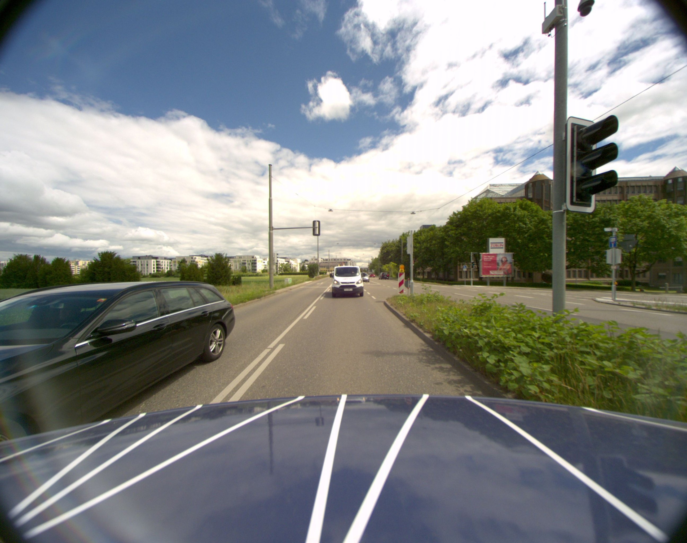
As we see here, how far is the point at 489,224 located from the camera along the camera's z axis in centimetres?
3681

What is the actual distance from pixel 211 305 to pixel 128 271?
40165mm

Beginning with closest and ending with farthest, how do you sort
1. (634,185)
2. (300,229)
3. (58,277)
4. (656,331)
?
(656,331), (300,229), (58,277), (634,185)

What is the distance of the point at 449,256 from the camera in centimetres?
4349

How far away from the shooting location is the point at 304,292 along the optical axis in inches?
794

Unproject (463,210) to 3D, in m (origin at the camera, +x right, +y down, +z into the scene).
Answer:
(22.55, -12.12, 45.80)

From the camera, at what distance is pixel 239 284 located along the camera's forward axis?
115 ft

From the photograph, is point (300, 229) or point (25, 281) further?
point (25, 281)

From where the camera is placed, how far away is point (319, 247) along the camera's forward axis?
61.2 meters

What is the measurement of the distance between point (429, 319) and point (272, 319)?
553 cm

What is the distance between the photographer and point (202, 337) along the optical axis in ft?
13.2

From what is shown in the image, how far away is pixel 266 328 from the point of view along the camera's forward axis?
24.6 ft

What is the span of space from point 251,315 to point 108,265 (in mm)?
37786

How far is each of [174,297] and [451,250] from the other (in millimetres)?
42758

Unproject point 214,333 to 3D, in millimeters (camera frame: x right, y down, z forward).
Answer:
(-2365, 1075, 4374)

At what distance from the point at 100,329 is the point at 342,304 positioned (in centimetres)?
1022

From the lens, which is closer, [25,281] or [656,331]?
[656,331]

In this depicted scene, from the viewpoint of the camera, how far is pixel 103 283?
110 feet

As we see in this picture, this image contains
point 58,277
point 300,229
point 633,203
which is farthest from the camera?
point 58,277

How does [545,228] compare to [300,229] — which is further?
[545,228]

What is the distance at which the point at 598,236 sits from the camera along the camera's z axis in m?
27.3

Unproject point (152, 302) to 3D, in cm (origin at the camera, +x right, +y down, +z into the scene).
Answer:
(-269, 39, 338)

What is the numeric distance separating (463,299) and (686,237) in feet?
108
